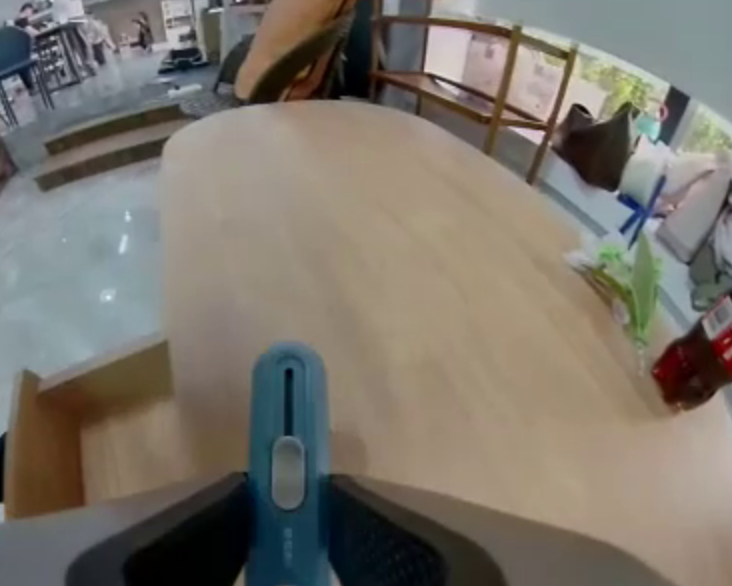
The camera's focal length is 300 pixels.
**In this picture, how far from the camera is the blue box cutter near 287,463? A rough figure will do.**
about 10 cm

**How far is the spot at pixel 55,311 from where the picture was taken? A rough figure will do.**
about 63 cm

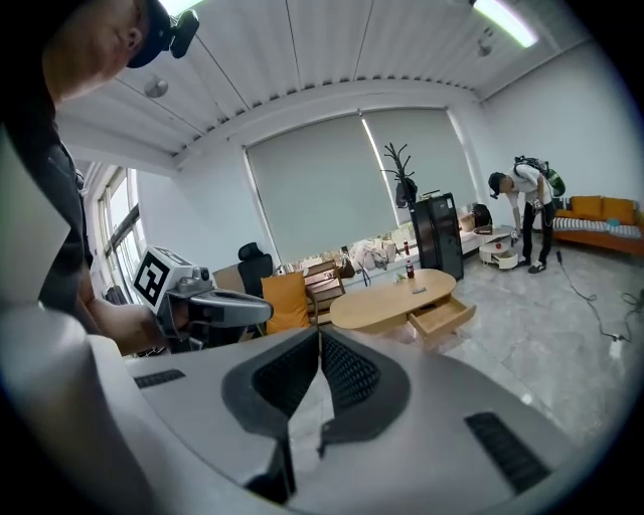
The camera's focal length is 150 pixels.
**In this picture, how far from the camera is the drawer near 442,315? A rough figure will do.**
about 80 cm

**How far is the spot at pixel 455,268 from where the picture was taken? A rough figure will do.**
about 147 cm

